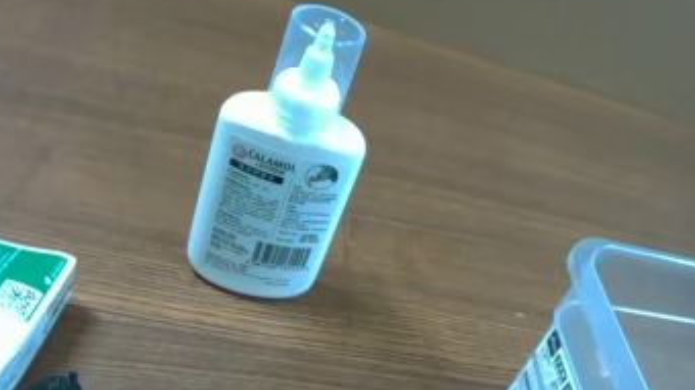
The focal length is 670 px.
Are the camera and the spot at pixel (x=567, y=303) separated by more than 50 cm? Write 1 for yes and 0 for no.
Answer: 0
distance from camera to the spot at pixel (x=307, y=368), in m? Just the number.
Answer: 0.300
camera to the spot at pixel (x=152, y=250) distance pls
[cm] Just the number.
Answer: 32.5
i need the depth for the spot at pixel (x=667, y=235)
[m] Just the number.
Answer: 0.489
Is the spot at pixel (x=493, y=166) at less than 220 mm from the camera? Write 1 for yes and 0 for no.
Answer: 0
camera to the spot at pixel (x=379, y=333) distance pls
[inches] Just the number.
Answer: 12.9
